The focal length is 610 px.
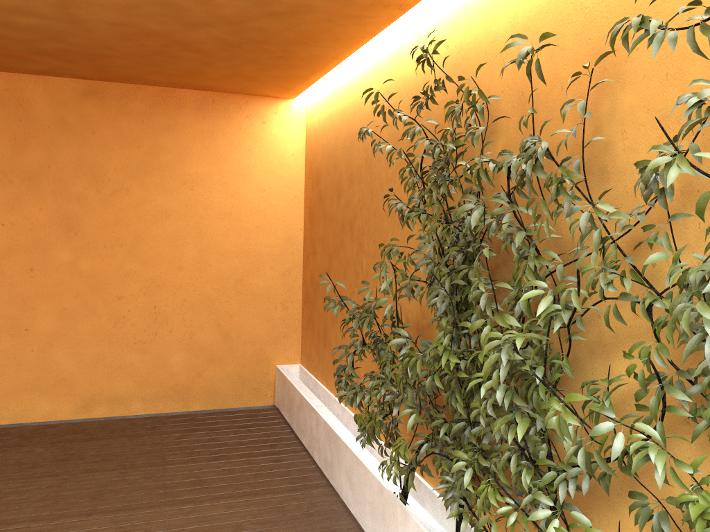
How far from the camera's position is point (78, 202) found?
212 inches

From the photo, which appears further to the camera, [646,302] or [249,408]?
[249,408]

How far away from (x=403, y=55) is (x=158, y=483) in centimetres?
326

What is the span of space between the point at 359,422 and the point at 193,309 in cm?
309

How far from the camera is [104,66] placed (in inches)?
190

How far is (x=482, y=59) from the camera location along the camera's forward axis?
287 cm

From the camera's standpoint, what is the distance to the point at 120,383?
561 cm

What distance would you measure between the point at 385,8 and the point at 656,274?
2.18 meters

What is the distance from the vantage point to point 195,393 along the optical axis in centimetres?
584

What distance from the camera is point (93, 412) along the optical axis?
5558 millimetres

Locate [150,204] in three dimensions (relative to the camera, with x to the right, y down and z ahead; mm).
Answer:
(-1859, -563, 5578)

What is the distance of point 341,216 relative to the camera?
4905 millimetres

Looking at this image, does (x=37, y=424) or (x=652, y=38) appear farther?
(x=37, y=424)

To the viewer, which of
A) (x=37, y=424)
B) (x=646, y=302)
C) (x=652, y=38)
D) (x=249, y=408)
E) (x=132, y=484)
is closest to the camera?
(x=652, y=38)

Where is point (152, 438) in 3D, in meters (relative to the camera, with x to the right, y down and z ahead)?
(-1.66, 1.42, 5.05)

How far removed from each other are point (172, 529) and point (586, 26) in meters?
3.36

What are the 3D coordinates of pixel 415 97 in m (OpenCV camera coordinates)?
(0.29, -0.82, 2.98)

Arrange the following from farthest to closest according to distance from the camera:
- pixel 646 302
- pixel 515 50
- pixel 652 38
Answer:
pixel 515 50, pixel 646 302, pixel 652 38

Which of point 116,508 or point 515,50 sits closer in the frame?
point 515,50

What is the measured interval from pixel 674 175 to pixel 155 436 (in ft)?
15.3

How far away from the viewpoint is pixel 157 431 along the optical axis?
17.2ft

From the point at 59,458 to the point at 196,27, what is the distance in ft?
10.7

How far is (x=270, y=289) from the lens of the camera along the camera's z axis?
236 inches
